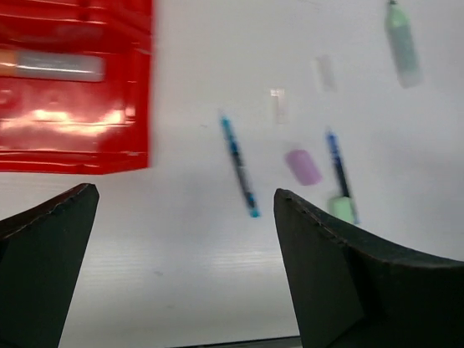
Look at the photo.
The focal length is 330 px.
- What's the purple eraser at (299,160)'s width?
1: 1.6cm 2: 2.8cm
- 2
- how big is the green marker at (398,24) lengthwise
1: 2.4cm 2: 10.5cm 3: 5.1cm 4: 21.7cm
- 2
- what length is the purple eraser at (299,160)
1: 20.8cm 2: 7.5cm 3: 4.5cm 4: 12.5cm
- 3
